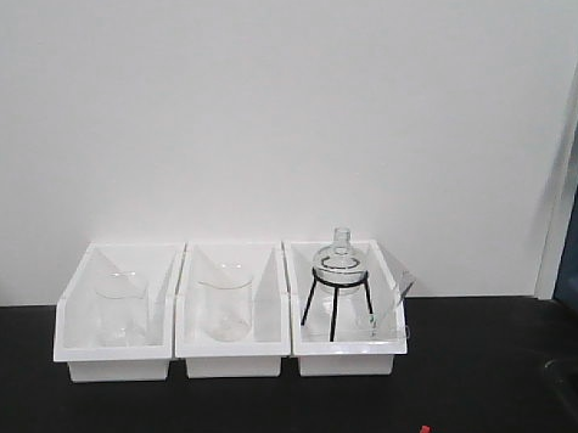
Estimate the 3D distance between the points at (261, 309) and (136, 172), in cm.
30.1
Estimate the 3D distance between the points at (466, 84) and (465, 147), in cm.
9.7
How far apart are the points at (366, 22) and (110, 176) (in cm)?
44.7
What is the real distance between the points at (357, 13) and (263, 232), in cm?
36.2
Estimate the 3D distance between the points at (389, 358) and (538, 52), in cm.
50.1
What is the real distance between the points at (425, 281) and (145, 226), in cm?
48.1
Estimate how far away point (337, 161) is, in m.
0.937
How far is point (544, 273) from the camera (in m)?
1.029
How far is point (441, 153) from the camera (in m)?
0.940
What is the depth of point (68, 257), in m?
0.986
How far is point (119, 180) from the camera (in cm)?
93.4
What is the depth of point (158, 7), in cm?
83.7
